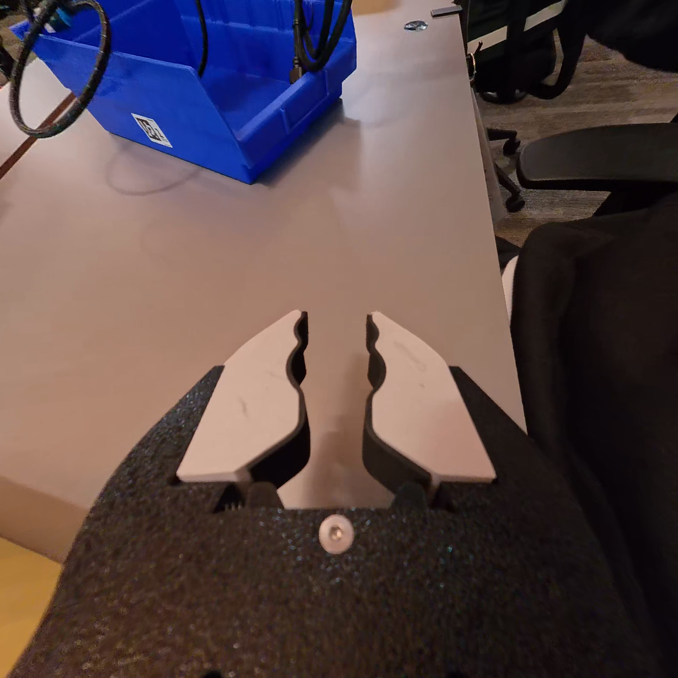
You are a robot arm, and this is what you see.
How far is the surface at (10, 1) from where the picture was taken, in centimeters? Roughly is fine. 328cm.
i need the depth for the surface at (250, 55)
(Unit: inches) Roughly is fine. Somewhere near 15in.
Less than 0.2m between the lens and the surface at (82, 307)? nope
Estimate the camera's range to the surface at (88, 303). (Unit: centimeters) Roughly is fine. 26cm from the camera.
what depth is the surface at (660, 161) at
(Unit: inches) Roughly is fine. Somewhere near 12in.
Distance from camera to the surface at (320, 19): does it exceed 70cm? nope
